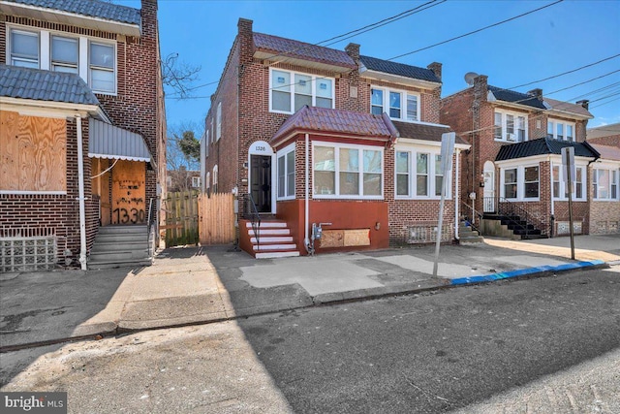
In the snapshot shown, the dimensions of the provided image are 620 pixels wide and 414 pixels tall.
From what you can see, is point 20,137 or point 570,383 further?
point 20,137

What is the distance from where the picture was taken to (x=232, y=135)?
13617mm

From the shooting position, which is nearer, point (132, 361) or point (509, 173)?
point (132, 361)

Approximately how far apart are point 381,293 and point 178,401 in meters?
4.10

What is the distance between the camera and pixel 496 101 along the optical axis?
17703 mm

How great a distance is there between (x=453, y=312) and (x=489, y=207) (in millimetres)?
15417

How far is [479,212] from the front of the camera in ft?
57.8

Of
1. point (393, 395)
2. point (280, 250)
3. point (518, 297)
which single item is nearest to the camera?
point (393, 395)

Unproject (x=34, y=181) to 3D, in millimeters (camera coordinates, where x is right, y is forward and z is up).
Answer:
(-6363, 7512, 581)

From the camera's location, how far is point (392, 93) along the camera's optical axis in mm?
15141

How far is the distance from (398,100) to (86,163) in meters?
12.7

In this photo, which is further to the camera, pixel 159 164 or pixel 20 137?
pixel 159 164

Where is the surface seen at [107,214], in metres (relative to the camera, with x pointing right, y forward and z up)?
(-6.67, 10.69, -0.25)

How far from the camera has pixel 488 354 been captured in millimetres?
3658

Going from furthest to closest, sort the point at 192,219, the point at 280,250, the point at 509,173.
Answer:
the point at 509,173 > the point at 192,219 > the point at 280,250

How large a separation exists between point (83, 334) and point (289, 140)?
8062 mm

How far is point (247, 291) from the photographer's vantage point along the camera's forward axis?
6.13 metres

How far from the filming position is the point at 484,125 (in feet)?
59.1

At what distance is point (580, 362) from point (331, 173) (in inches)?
313

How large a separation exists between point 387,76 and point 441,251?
813cm

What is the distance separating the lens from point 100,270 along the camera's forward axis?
7750mm

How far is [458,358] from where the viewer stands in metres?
3.58

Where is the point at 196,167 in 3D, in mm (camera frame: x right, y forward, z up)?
(-13250, 37875, 4623)
